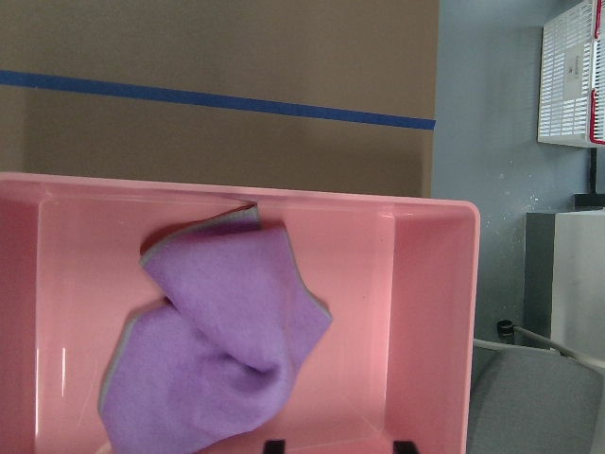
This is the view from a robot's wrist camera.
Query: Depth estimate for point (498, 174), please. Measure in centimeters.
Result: about 151.7 cm
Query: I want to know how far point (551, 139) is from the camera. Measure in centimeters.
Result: about 152.8 cm
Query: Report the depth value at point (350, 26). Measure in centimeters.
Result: about 39.9 cm
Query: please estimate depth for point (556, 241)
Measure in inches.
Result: about 57.4 in
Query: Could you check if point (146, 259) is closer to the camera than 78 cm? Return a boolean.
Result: true
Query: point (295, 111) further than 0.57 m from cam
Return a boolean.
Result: false
